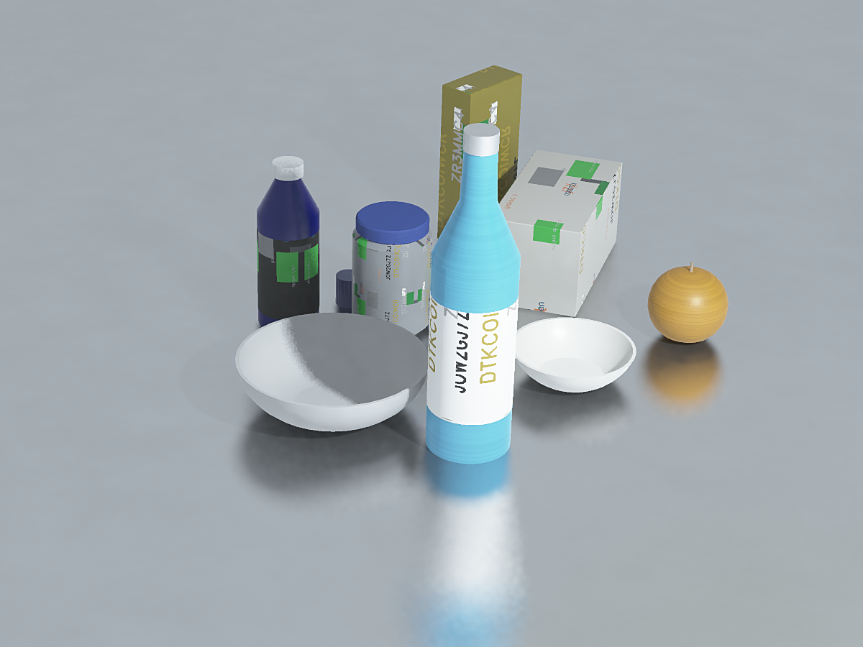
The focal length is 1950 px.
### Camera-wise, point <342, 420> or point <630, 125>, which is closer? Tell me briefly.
Point <342, 420> is closer to the camera.

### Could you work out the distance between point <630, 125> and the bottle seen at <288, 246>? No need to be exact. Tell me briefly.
I get 0.7 m.

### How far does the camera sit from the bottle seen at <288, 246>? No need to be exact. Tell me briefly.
Its depth is about 1.9 m.

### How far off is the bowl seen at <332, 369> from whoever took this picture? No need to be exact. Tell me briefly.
Close to 1.8 m.

